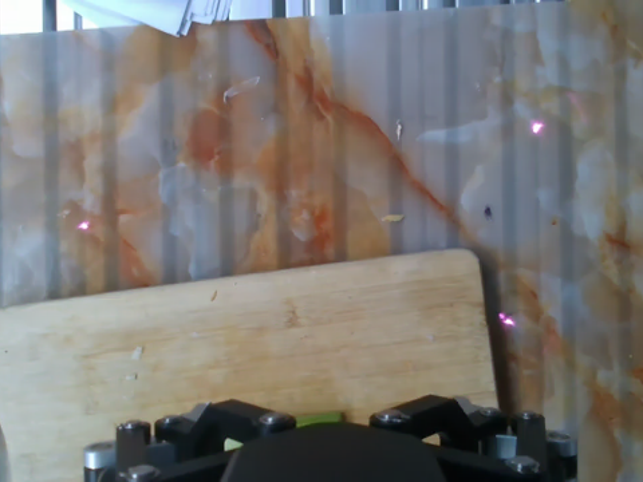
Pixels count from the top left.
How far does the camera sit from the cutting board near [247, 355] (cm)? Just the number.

40.3

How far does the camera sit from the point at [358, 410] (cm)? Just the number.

40.2

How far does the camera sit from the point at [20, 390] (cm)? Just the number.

40.6

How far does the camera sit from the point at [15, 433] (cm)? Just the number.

40.7

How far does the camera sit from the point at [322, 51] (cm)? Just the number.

41.9

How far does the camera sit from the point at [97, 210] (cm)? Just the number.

42.3

